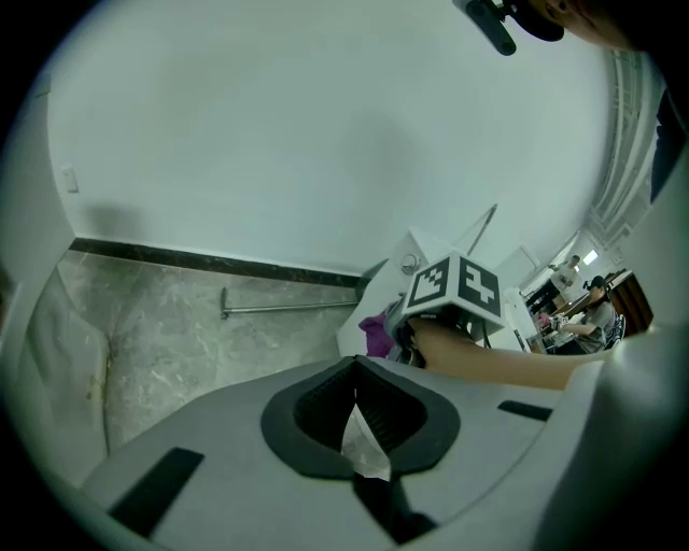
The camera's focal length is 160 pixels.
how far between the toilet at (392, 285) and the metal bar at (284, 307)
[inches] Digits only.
18.5
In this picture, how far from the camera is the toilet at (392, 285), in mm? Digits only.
409
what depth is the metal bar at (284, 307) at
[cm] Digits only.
65.5
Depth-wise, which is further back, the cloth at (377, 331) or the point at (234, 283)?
point at (234, 283)
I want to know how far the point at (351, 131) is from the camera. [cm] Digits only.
35.2
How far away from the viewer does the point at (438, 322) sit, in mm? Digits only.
170
